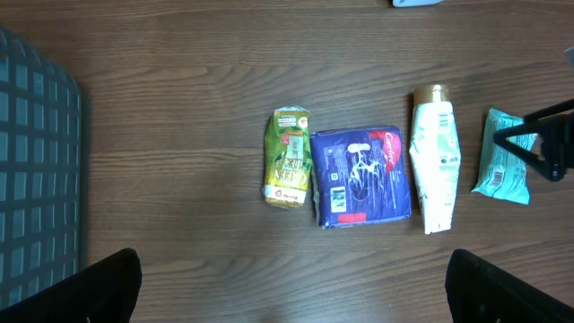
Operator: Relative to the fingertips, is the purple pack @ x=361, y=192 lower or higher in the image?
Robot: higher
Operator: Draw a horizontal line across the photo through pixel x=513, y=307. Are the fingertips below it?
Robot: no
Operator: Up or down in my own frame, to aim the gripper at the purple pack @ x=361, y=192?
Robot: down
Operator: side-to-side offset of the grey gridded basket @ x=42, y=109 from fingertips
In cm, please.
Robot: left 26.3 centimetres
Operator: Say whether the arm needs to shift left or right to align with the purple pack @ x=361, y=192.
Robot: right
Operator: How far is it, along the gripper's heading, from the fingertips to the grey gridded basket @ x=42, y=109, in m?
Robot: approx. 0.231 metres
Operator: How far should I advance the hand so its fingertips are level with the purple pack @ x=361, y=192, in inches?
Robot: approx. 9.8 inches
